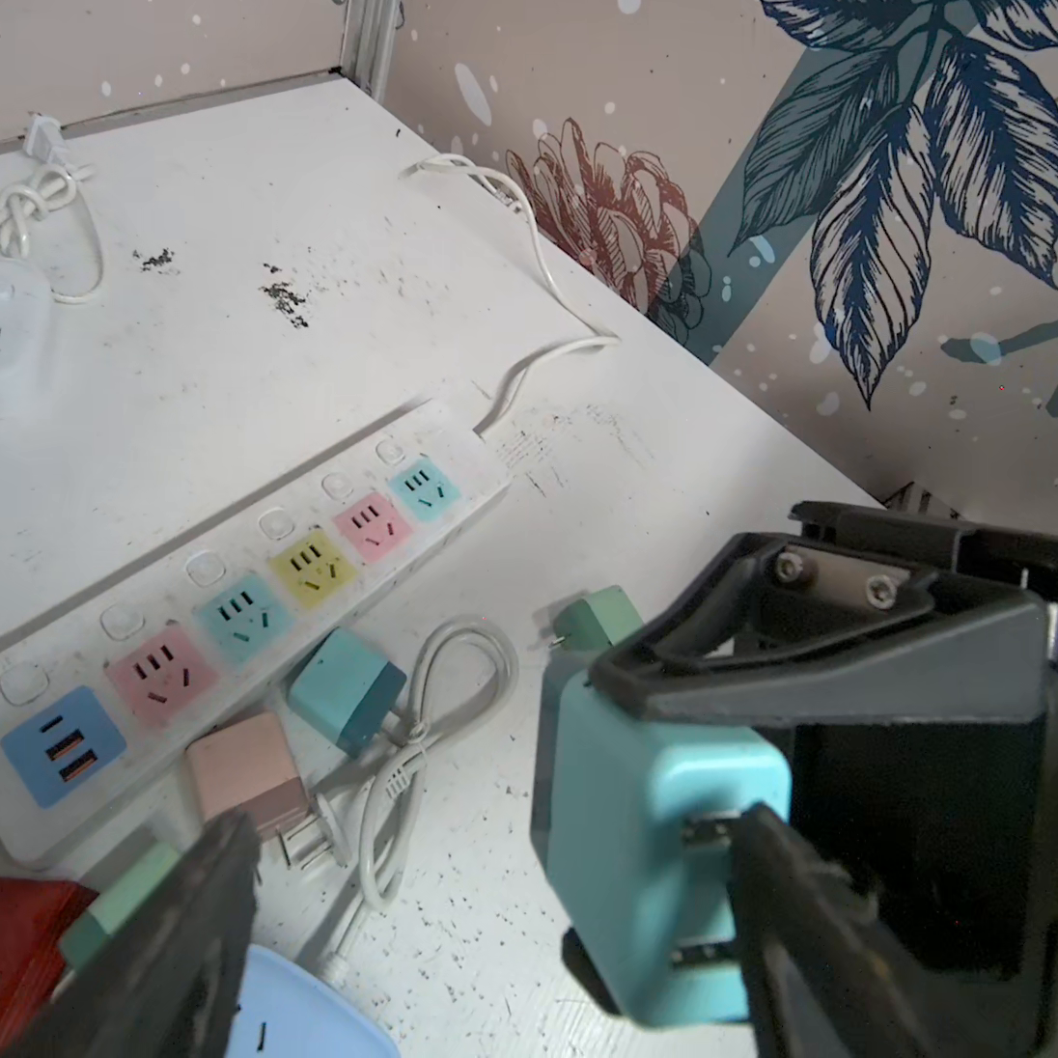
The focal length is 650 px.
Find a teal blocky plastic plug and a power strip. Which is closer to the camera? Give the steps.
Teal blocky plastic plug: pixel (349, 685), depth ≈ 32.0 cm
Power strip: pixel (72, 717), depth ≈ 27.1 cm
Compare the depths: 27.1 < 32.0
Closer: power strip
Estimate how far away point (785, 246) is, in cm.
58.6
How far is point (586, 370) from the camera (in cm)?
56.2
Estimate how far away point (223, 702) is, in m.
0.294
